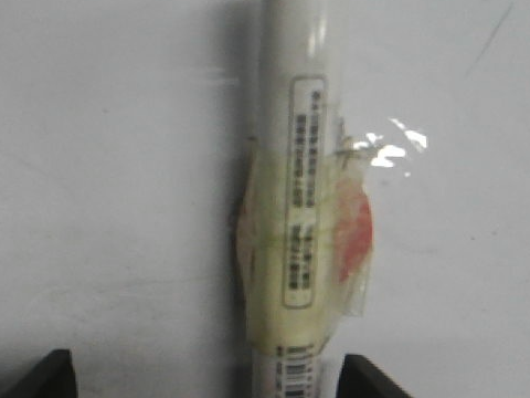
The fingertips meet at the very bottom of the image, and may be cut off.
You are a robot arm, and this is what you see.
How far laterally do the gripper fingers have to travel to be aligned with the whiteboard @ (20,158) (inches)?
1.6 in left
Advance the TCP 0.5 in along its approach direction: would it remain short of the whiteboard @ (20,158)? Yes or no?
yes
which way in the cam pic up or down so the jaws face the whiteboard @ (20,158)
up
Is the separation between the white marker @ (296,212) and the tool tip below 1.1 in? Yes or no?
no
